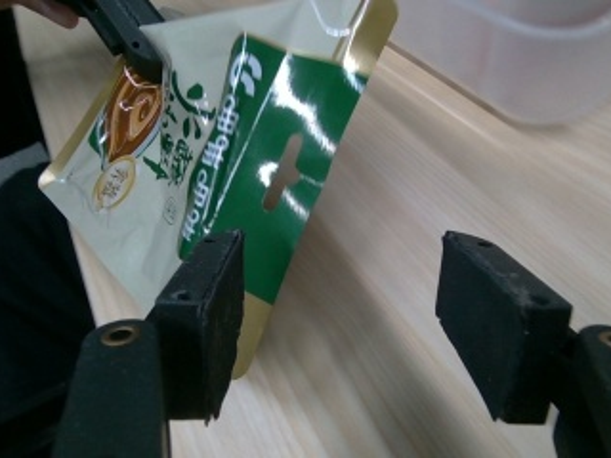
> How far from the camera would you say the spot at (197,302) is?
approximately 6.8 centimeters
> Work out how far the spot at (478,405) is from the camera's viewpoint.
approximately 12.5 centimeters
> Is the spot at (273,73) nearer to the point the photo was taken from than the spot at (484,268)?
no
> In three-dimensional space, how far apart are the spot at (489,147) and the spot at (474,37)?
approximately 4.4 centimeters
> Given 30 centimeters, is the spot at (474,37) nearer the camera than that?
yes
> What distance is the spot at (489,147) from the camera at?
approximately 17.4 centimeters
